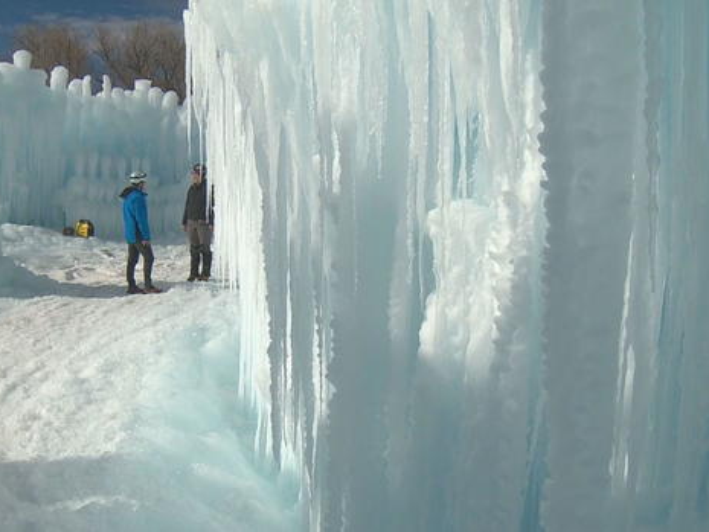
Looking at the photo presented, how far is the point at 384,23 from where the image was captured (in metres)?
2.29

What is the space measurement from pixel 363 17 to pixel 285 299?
1.08m

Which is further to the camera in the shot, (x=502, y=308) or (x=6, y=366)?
(x=6, y=366)

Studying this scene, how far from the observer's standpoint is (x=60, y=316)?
6.45m

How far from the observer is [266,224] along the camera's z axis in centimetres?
272

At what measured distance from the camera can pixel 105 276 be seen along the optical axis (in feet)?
29.3

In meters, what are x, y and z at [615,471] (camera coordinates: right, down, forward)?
(0.74, 0.58, 2.13)

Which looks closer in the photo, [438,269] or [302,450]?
[438,269]

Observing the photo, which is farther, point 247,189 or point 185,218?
point 185,218

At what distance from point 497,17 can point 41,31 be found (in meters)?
13.4

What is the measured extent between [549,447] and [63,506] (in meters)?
1.97

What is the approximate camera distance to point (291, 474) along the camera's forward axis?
137 inches

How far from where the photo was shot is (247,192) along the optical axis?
3585mm

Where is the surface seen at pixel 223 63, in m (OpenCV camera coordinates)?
(-0.70, -1.08, 3.92)

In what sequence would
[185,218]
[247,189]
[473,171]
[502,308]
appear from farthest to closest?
[185,218], [247,189], [473,171], [502,308]

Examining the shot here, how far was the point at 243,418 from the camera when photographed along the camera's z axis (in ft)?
13.7

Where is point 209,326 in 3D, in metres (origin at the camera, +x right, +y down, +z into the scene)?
(-1.06, 0.45, 5.37)

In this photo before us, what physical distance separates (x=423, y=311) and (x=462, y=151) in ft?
2.04

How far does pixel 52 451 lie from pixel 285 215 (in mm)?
1675

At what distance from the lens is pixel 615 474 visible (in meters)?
2.13

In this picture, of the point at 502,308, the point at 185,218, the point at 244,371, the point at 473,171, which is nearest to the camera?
the point at 502,308

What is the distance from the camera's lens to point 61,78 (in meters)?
13.0

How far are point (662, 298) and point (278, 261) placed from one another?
4.27 ft
